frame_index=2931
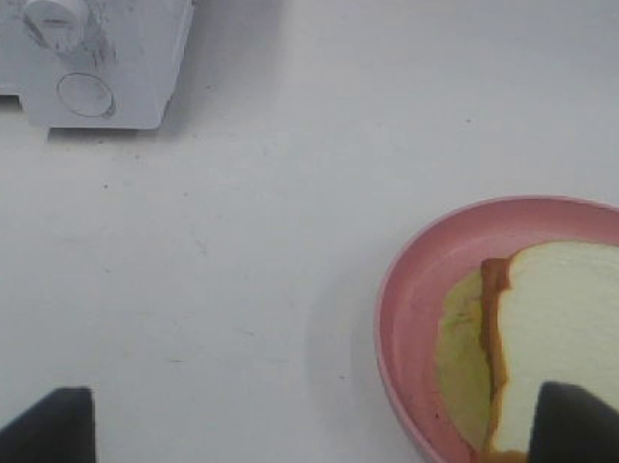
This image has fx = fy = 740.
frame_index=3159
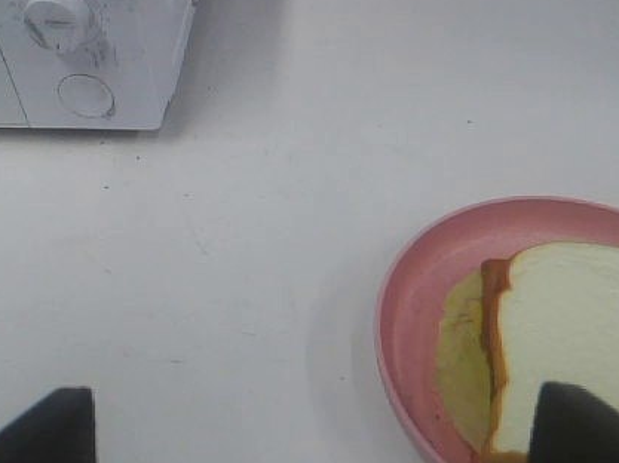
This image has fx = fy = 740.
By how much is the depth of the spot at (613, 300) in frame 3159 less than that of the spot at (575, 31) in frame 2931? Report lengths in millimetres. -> 257
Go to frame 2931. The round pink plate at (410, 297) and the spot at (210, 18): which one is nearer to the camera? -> round pink plate at (410, 297)
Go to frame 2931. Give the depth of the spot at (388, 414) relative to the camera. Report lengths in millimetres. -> 388
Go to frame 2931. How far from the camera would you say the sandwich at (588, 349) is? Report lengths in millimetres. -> 356
